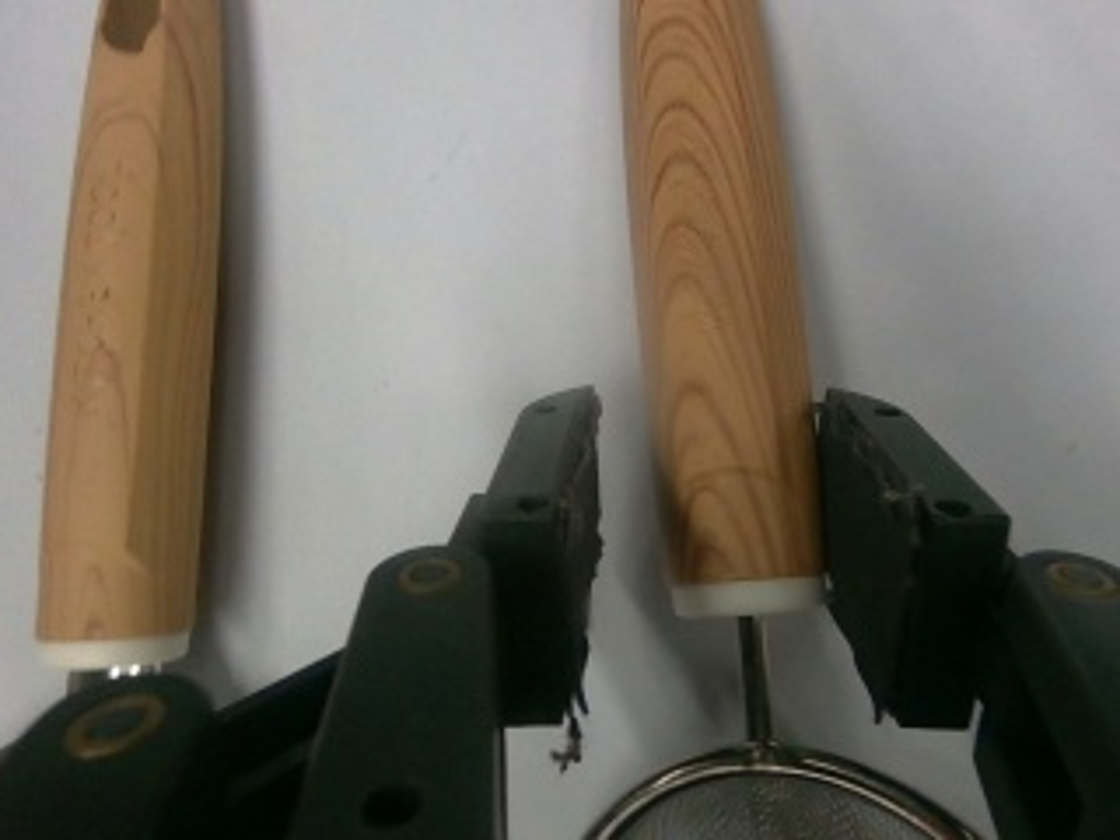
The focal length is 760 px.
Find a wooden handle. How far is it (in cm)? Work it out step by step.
Location: (722, 299)
Edges: (640, 305), (800, 287)
Size in pixels = √((800 - 640)² + (305 - 287)²) = 161 px
True size ≈ 2.5 cm
Depth = focal length × true size / size in pixels = 760 × 2.5 / 161 = 11.8 cm
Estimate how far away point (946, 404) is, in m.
0.123
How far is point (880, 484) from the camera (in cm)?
7.8
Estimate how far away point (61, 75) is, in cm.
13.7
